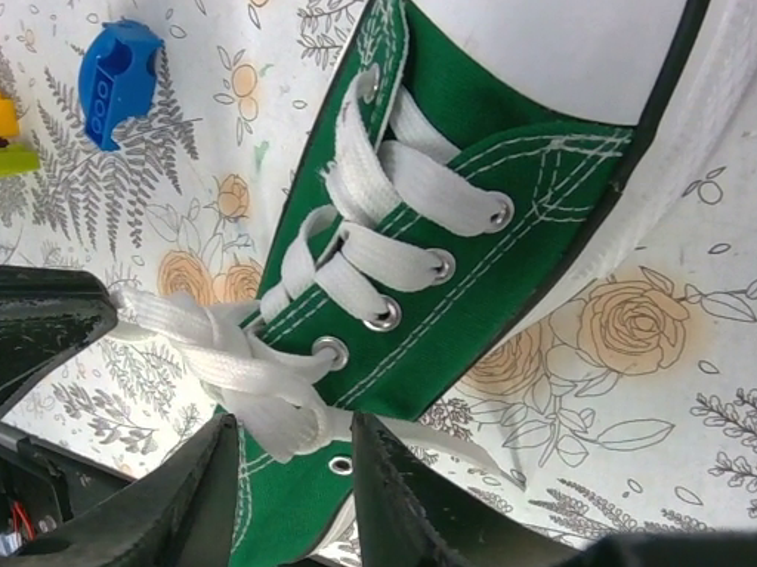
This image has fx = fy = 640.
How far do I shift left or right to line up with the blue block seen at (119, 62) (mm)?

72 to the left

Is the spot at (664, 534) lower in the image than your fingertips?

yes

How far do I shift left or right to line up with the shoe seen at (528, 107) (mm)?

47 to the right

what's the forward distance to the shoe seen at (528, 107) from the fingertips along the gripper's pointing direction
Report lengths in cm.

3.8

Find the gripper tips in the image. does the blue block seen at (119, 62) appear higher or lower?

higher

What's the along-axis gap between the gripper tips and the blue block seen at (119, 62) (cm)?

17.6

